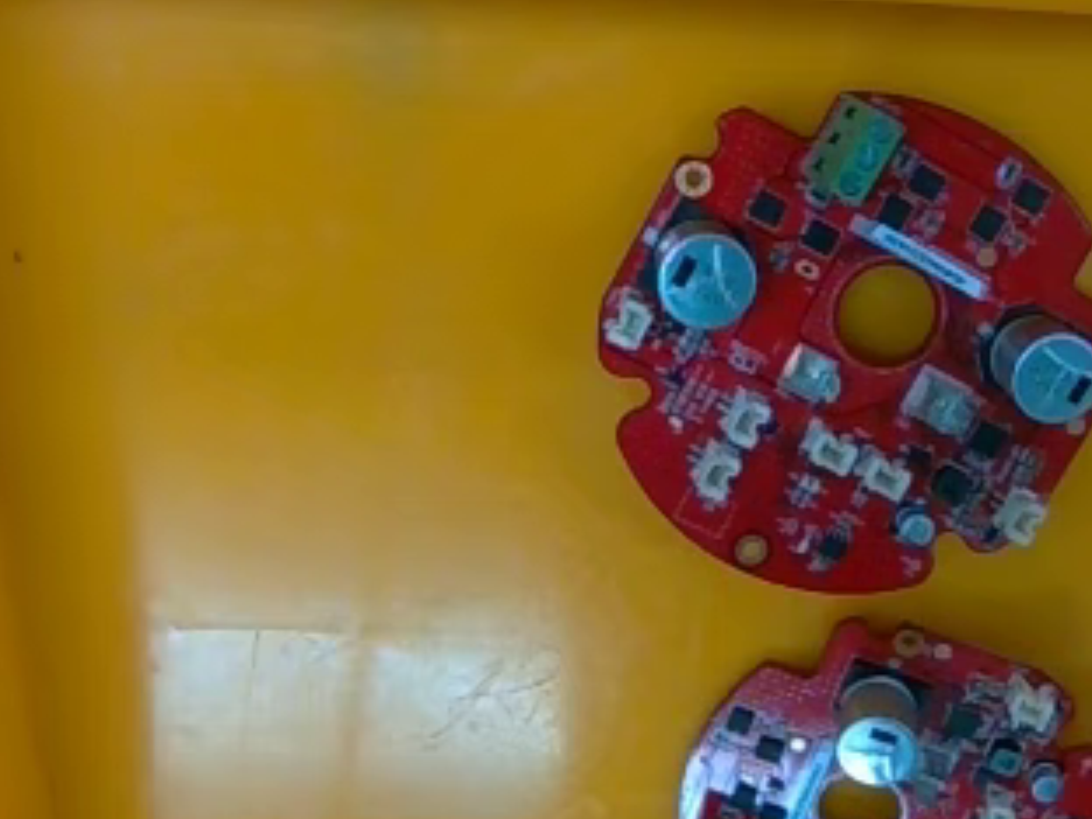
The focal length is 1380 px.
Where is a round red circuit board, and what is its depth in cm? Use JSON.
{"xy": [757, 425], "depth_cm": 24.5}
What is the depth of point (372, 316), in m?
0.248
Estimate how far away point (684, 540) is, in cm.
26.9
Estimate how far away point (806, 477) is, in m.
0.249
